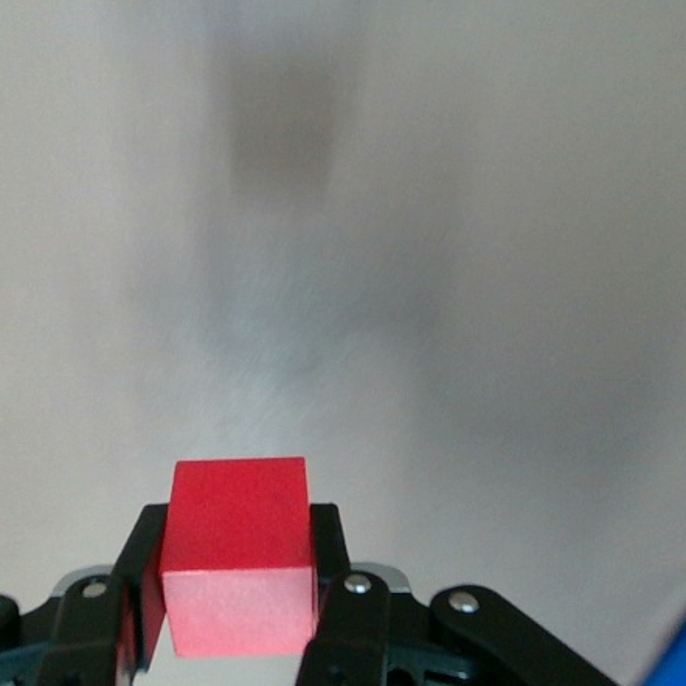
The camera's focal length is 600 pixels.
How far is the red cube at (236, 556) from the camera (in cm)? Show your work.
Actual size ≈ 4.8 cm
Edges: (234, 459), (239, 653)
Apparent size = √((239 - 234)² + (653 - 459)²) = 194 px
Depth = focal length · actual size / apparent size = 600 · 4.8 / 194 = 14.8 cm
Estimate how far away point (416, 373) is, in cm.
28.4
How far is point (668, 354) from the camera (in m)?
0.279
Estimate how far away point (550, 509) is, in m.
0.333
